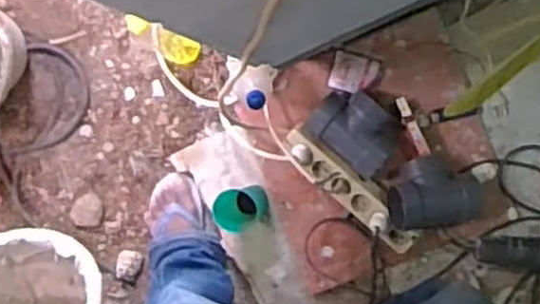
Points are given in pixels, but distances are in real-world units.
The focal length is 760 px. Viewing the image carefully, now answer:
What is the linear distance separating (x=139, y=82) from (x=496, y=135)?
0.647 meters

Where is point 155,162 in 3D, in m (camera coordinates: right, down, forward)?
(-0.212, 0.021, 1.452)

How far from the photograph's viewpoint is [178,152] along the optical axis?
142.2 centimetres

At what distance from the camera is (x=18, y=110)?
146.4 cm

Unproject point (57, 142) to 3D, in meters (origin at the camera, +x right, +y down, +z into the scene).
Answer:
(-0.395, -0.017, 1.479)

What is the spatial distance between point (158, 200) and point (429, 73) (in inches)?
21.79

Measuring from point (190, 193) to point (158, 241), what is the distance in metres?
0.115

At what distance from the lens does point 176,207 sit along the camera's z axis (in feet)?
4.639

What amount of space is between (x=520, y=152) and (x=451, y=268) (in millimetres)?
237

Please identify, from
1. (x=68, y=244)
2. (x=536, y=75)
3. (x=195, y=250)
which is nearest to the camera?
(x=68, y=244)

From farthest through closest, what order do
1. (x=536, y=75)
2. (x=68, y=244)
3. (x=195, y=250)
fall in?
(x=195, y=250) > (x=536, y=75) > (x=68, y=244)

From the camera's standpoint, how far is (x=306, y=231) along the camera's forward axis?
1347 millimetres

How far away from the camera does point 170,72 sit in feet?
4.593

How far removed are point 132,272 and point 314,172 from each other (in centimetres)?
42.7

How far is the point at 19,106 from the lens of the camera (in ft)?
4.799

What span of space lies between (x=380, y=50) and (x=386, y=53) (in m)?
0.012

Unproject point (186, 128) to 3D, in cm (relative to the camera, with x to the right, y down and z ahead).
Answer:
(-15.1, -4.2, 142.5)

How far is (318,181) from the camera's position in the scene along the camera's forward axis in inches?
50.02

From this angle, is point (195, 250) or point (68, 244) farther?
point (195, 250)

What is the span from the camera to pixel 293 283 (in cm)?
139.3

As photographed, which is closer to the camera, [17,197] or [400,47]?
[400,47]

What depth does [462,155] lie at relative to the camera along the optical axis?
1305 millimetres
